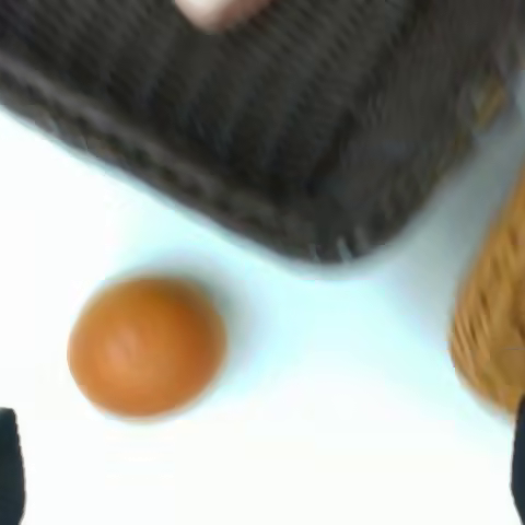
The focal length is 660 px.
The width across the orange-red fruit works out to 6.3 cm.
